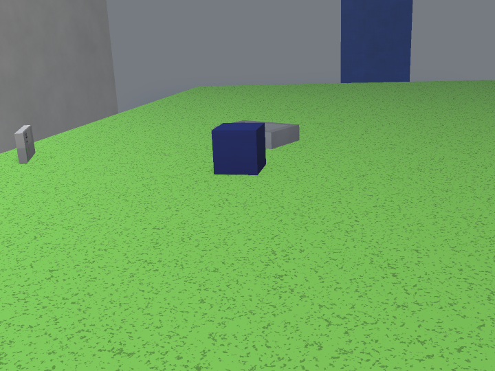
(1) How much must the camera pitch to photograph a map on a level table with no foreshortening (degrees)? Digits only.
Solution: 74
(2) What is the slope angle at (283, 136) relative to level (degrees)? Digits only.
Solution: 90
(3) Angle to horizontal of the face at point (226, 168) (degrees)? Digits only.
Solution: 90
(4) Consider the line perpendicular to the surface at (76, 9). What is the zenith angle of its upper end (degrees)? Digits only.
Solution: 90
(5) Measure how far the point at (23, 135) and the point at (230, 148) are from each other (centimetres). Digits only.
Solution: 22.4
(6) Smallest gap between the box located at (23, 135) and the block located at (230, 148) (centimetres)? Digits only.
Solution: 20.5
